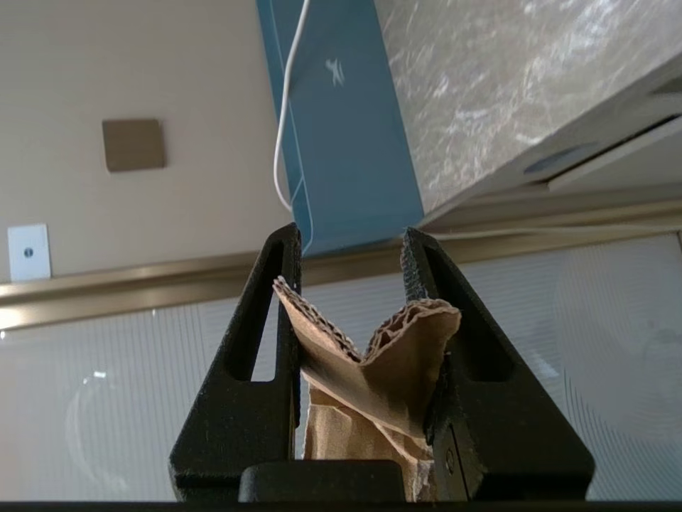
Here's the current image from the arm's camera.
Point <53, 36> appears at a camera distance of 31.6 inches.
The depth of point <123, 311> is 30.2 inches.
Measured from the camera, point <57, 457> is 27.9 inches away.
